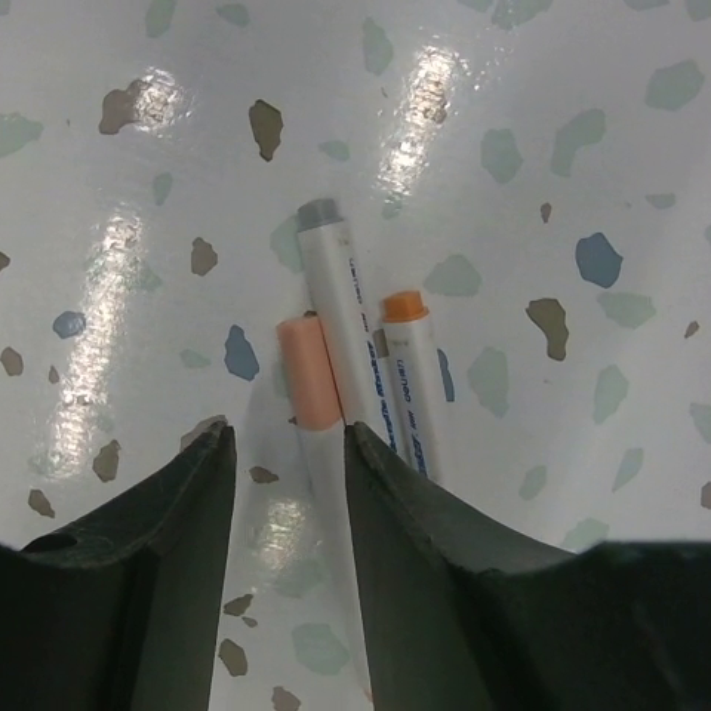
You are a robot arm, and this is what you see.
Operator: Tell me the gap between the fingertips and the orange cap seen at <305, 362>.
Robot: About 2.2 cm.
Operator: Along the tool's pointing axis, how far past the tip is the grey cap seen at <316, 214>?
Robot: About 5.3 cm.
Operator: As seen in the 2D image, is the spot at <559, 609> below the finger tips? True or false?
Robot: True.
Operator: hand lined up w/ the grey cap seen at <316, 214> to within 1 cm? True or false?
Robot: False.
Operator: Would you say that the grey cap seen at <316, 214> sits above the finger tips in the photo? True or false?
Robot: True.
